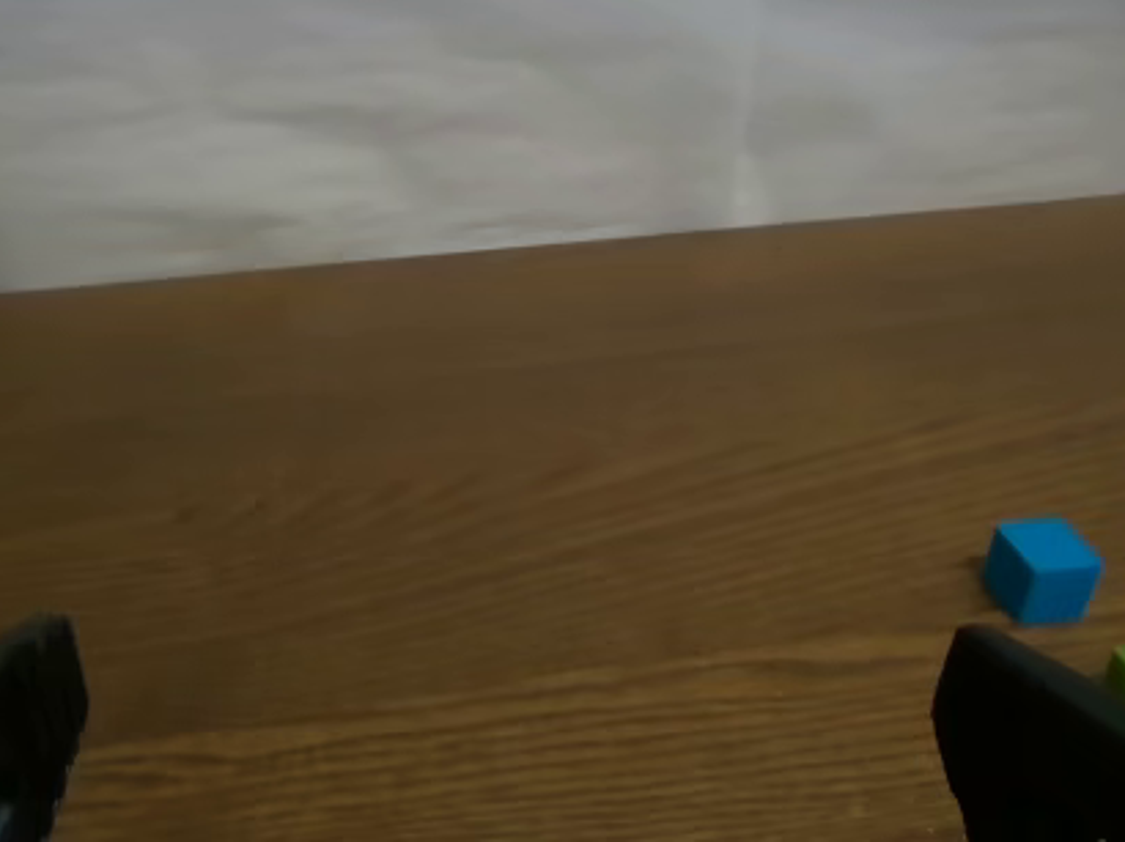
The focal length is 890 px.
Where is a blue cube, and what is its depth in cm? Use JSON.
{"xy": [1041, 571], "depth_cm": 31.4}
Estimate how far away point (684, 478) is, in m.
0.41
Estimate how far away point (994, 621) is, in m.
0.33
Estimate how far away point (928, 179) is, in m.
0.67
